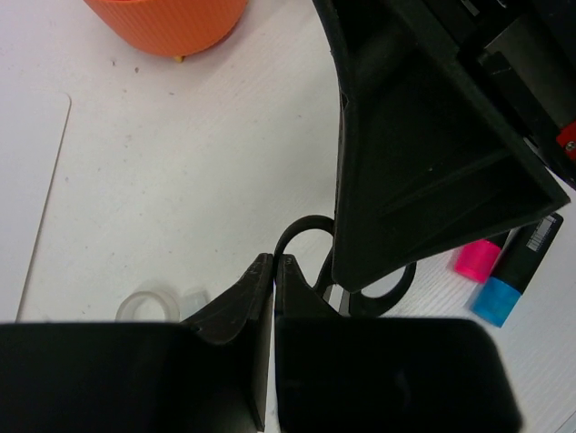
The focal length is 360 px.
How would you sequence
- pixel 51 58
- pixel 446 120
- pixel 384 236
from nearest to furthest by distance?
pixel 446 120, pixel 384 236, pixel 51 58

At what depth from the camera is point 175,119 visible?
344mm

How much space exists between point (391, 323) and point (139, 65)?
0.394 m

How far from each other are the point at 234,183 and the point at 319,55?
0.146 meters

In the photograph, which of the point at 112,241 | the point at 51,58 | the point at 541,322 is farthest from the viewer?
the point at 51,58

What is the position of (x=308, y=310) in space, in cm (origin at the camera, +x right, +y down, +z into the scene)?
(0.5, 2.3, 8.5)

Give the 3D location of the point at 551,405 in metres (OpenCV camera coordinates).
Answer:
(0.209, 0.150, 0.276)

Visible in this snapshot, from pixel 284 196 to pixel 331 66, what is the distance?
131mm

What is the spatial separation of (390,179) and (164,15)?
256mm

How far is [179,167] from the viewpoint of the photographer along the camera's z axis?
1.104 ft

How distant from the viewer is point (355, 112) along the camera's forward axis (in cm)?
9.4

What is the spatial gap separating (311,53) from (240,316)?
1.032 ft

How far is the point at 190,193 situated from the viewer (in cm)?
33.2

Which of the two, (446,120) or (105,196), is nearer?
(446,120)

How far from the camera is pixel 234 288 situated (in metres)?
0.103

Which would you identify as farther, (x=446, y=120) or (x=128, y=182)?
(x=128, y=182)

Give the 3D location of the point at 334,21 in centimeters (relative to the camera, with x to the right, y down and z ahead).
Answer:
(1.0, -4.3, 7.9)

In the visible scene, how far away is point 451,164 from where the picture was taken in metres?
0.101

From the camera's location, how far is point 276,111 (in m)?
0.334

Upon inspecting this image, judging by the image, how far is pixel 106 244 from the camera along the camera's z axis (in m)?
0.333

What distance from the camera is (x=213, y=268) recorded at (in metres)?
0.320

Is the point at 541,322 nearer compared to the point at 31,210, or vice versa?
the point at 541,322

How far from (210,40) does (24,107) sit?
0.209 m
